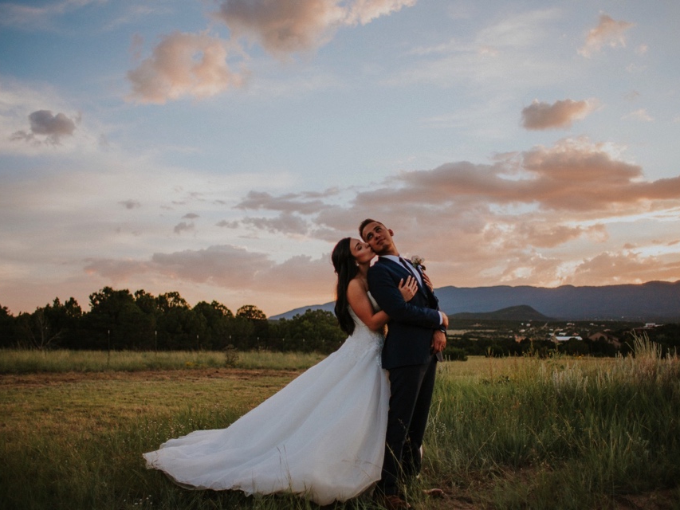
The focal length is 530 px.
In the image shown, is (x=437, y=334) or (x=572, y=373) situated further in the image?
(x=572, y=373)

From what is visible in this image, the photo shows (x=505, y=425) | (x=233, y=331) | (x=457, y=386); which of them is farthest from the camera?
(x=233, y=331)

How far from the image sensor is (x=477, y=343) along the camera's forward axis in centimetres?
2579

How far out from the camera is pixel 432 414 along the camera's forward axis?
7192mm

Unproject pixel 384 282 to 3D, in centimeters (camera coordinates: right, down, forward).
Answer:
(35, 22, 417)

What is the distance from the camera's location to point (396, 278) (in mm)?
4302

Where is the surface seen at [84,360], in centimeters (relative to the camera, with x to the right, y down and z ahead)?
(-949, 395, 2004)

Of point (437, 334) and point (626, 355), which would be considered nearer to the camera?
point (437, 334)

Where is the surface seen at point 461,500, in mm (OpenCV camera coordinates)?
(1079, 2184, 4703)

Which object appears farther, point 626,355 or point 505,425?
point 626,355

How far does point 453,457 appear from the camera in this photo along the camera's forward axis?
5.39m

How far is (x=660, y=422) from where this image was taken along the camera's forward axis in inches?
226

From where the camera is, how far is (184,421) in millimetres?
7044

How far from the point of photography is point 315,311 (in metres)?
43.3

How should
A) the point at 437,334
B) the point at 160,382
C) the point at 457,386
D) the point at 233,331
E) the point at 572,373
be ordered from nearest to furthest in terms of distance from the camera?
1. the point at 437,334
2. the point at 572,373
3. the point at 457,386
4. the point at 160,382
5. the point at 233,331

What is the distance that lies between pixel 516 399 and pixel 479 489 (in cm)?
247

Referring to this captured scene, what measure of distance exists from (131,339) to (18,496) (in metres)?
31.0

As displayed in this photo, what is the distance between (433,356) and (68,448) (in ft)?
14.6

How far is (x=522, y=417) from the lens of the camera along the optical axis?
21.2 feet

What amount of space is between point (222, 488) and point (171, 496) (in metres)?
0.53

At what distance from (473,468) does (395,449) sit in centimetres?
151

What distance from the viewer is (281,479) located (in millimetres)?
4140

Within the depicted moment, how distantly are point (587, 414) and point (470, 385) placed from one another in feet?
9.29
